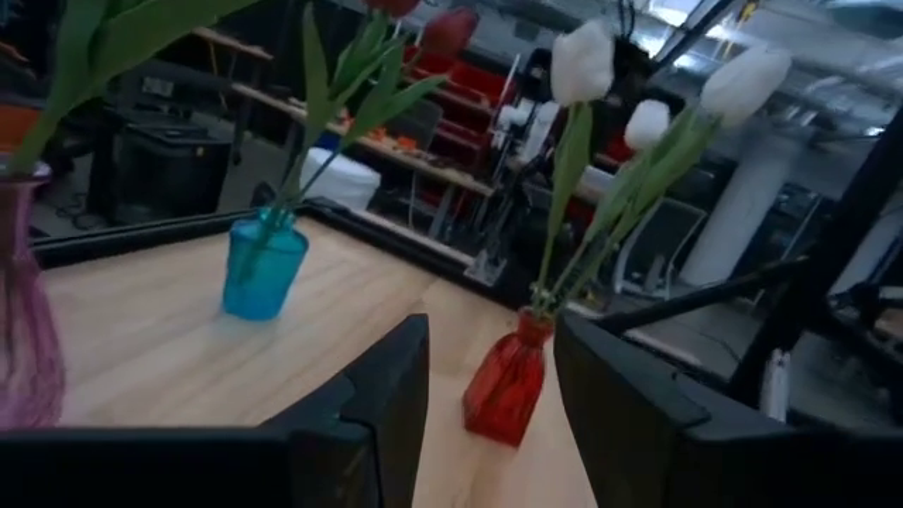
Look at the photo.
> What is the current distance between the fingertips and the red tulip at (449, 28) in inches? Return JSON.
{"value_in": 13.1}
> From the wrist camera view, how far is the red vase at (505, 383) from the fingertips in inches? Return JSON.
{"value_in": 11.2}
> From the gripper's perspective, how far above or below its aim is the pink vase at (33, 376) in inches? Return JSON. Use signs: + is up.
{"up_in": -3.1}
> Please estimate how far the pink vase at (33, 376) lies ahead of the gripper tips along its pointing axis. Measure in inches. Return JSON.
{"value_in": 3.9}
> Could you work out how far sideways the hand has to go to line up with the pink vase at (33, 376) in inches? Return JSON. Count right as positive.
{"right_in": -8.9}
